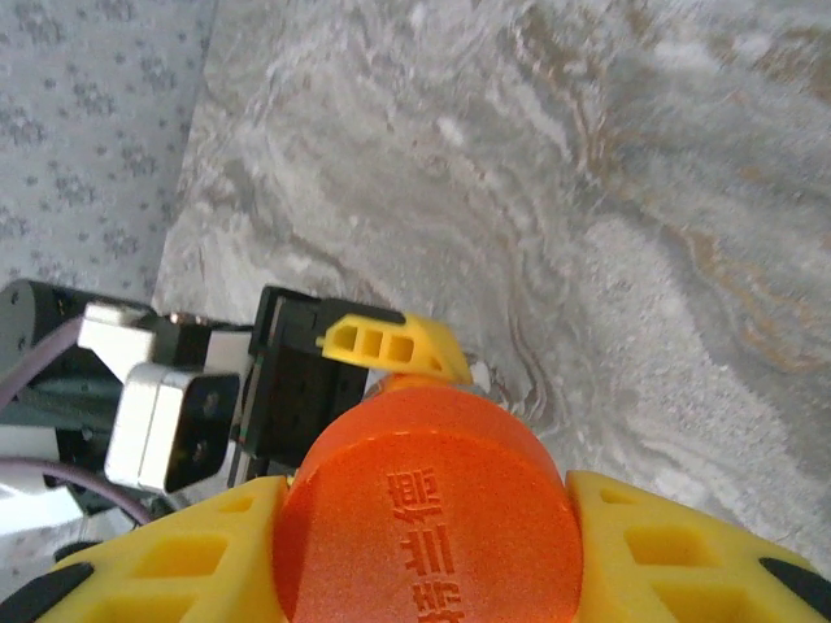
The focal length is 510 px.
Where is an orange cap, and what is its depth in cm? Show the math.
Location: (429, 513)
Opposite edges: (285, 504), (569, 504)
Span in the image = 569 - 285 = 284 px
True span ~ 4.4 cm
Depth = focal length * true span / span in the image = 510 * 4.4 / 284 = 7.9 cm
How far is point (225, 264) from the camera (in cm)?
56.8
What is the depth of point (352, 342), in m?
0.221
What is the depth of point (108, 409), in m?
0.234
